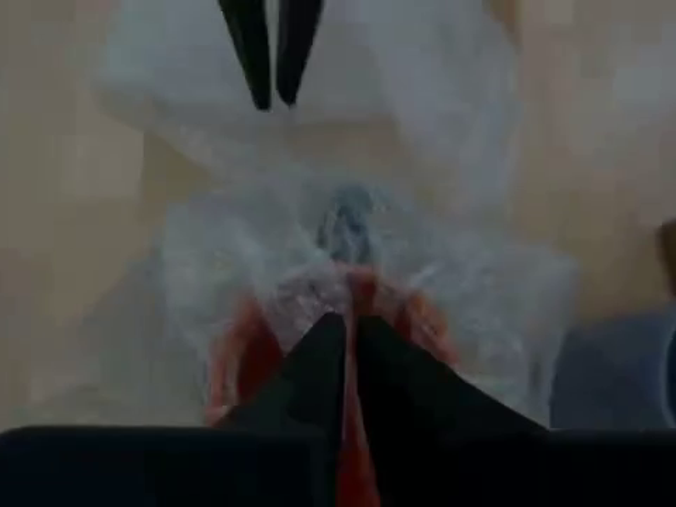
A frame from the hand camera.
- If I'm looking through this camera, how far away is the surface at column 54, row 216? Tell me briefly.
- That's 24.7 cm.
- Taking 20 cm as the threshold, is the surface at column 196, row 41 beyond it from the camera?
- yes
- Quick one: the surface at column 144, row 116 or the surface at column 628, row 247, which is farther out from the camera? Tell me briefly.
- Probably the surface at column 628, row 247.
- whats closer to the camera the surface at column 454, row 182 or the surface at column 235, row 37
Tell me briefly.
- The surface at column 235, row 37.
